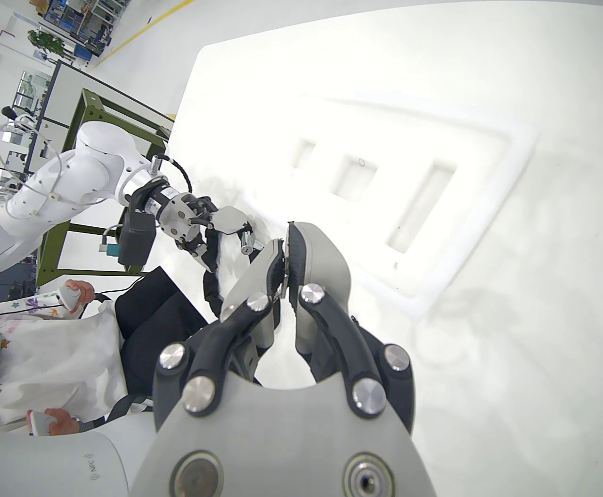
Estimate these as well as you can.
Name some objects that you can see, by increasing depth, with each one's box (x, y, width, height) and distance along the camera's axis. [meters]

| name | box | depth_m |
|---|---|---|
| white plastic tray | [242, 91, 296, 228] | 0.236 |
| green metal frame | [36, 89, 134, 197] | 0.638 |
| blue bin | [74, 45, 18, 16] | 3.846 |

